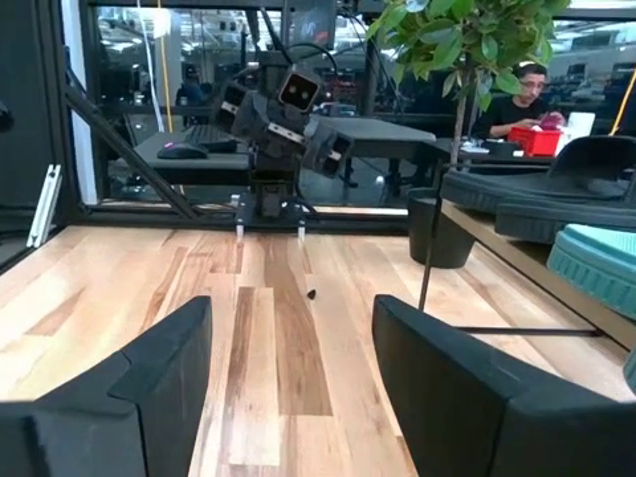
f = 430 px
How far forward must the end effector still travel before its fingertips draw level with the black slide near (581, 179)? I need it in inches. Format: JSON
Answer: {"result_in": 11.1}
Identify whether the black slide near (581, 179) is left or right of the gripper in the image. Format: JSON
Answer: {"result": "right"}
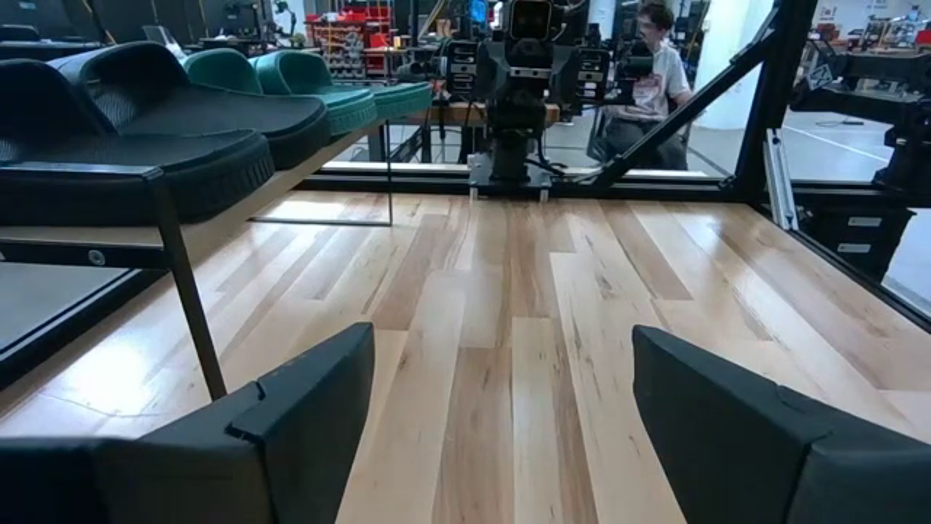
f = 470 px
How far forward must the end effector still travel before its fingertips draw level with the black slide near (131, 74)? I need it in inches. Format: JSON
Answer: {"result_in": 9.9}
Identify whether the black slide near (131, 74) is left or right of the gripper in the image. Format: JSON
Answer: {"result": "left"}
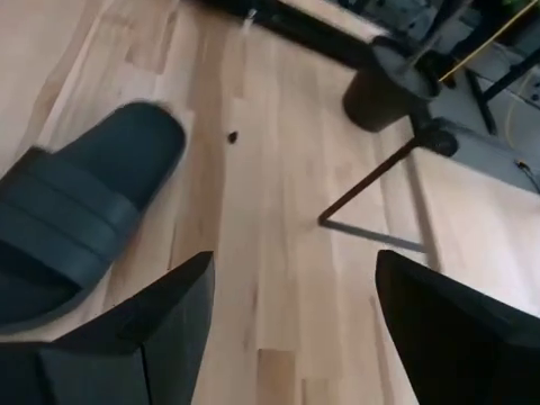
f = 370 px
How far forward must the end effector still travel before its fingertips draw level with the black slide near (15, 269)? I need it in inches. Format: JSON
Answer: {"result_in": 4.7}
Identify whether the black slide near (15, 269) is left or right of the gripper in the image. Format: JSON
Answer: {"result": "left"}
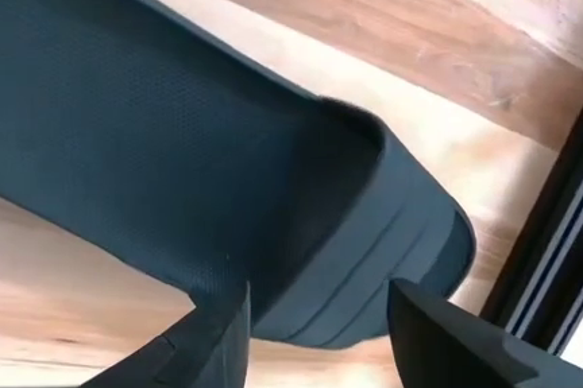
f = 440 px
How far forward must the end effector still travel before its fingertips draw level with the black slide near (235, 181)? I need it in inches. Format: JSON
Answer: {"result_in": 3.1}
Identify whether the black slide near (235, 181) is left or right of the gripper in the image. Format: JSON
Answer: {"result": "left"}
